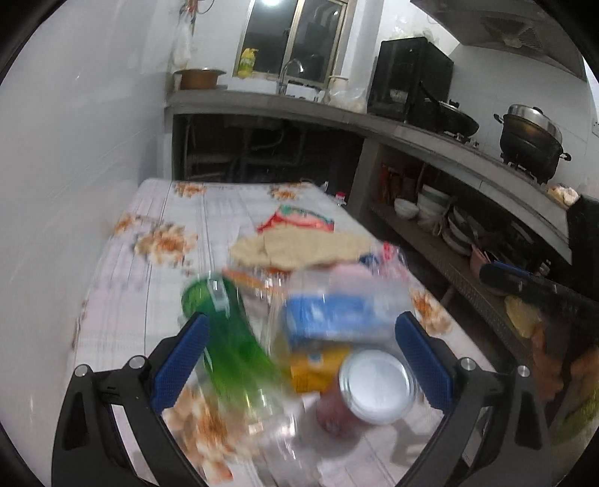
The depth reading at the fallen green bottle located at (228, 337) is 7.2 in.
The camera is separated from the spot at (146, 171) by 25.4 in.
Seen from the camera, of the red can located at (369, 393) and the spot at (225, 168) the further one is the spot at (225, 168).
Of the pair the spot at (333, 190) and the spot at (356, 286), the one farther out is the spot at (333, 190).
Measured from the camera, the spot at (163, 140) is 34.7 in away.
